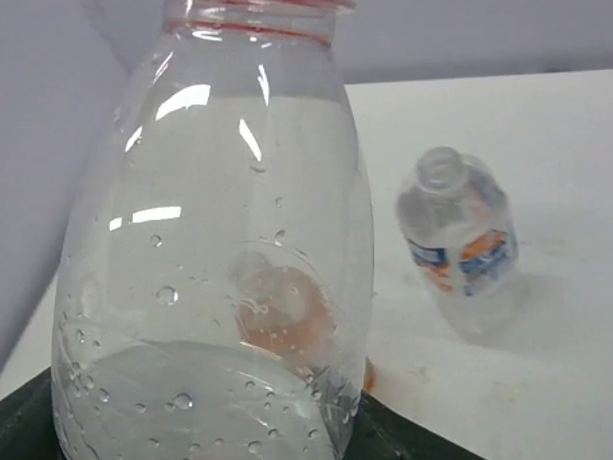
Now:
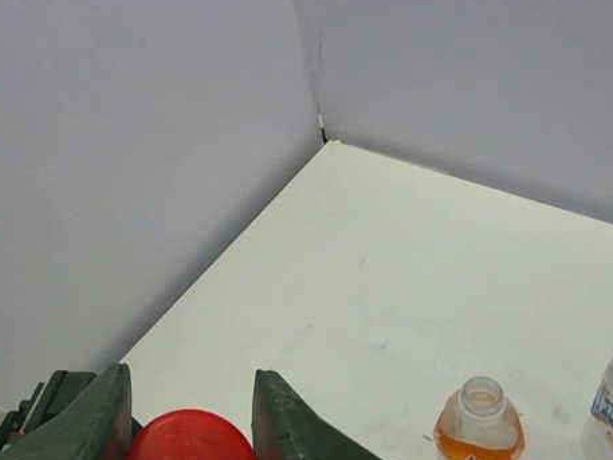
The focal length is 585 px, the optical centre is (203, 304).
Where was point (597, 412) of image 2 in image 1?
[415, 258]
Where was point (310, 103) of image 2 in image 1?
[114, 60]
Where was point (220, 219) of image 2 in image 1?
[58, 206]
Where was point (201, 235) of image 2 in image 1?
[43, 227]
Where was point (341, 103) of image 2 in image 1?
[143, 55]
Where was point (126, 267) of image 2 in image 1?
out of view
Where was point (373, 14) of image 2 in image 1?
out of view
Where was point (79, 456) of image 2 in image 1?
on the gripper
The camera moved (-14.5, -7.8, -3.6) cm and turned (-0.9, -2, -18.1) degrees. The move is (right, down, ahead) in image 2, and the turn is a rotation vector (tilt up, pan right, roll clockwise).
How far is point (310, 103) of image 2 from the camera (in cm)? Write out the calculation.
Same point in image 1: (114, 60)
Lens distortion: small
Corrected for the turn = (114, 60) rotated by (0.9, 2, 18.1) degrees = (216, 37)
Disparity in x = 216 - 310 = -94 px
Pixels from centre = 216 - 203 = 13 px
Depth = (focal length * move right - pixels from centre * move ahead) / disparity = (585 * (-14.5) - 13 * (-3.6)) / (-94) = (-8482.5 - (-46.8)) / (-94) = -8435.7 / (-94) = 89.7 cm
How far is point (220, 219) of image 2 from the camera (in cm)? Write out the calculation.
Same point in image 1: (58, 206)
Lens distortion: small
Corrected for the turn = (58, 206) rotated by (0.9, 2, 18.1) degrees = (118, 160)
Disparity in x = 118 - 220 = -102 px
Pixels from centre = 118 - 203 = -85 px
Depth = (focal length * move right - pixels from centre * move ahead) / disparity = (585 * (-14.5) - (-85) * (-3.6)) / (-102) = (-8482.5 - 306) / (-102) = -8788.5 / (-102) = 86.2 cm
